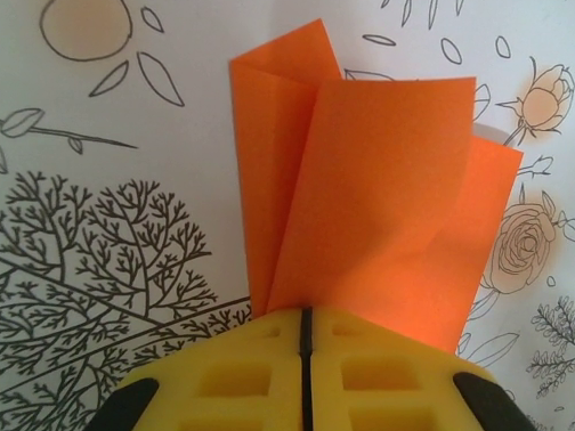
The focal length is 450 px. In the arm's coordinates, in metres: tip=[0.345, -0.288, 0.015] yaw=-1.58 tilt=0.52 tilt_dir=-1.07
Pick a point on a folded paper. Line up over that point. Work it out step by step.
Folded paper: pixel (373, 197)
Going straight down, the gripper lands at: (303, 324)
Error right in the image ≈ 0.012 m
Error up in the image ≈ 0.029 m
Image right, in the arm's axes = (cos(yaw), sin(yaw)) = (cos(-1.58), sin(-1.58)) = (-0.009, -1.000)
Image up, in the arm's axes = (-sin(yaw), cos(yaw)) = (1.000, -0.009)
Move = error right * image right + error up * image up = 0.012 * (-0.009, -1.000) + 0.029 * (1.000, -0.009) = (0.029, -0.012) m
Goal = tip + move = (0.345, -0.288) + (0.029, -0.012) = (0.374, -0.300) m
Length of the move = sqrt(0.029^2 + (-0.012)^2) = 0.031 m
Lined up to begin with (within 0.02 m)? 0.031 >= 0.02, so no
